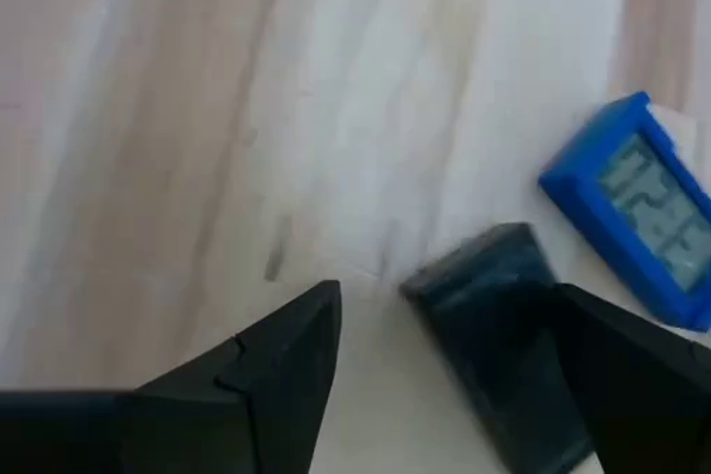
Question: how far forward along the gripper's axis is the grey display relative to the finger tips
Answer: Around 0.8 inches forward.

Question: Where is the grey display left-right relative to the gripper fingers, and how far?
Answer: Something like 2.3 inches to the right.

